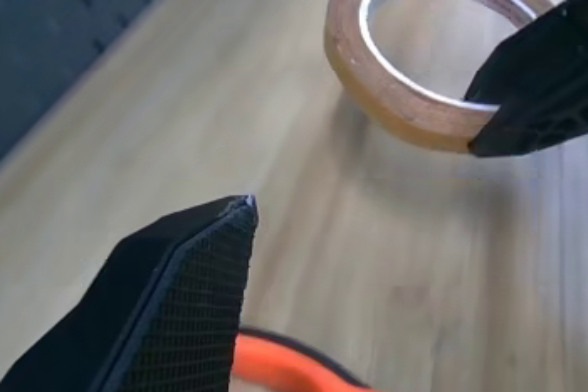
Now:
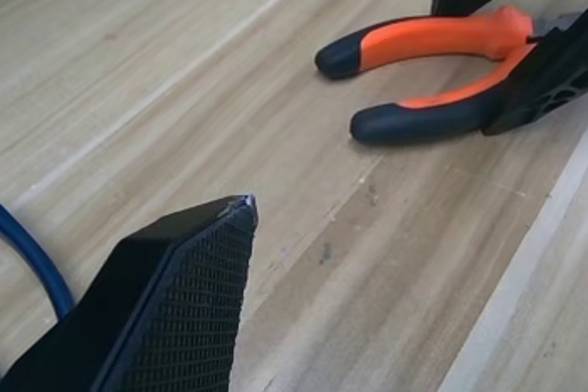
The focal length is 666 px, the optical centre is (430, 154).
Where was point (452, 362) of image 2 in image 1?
out of view
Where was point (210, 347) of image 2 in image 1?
on the gripper
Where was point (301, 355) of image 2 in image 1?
out of view
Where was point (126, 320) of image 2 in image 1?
on the gripper
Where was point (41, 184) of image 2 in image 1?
out of view
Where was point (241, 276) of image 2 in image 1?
on the gripper
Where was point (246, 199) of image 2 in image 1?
on the gripper
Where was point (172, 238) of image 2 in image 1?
on the gripper
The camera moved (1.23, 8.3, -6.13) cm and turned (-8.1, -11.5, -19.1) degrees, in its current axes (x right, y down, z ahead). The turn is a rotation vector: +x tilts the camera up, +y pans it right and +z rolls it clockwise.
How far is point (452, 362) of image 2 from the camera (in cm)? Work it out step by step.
In image 1: out of view, so can't triangulate
Depth by eye: about 19.6 cm
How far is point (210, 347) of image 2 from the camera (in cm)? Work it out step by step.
In image 1: it moves with the camera, so can't triangulate
Depth by eye: about 8.3 cm
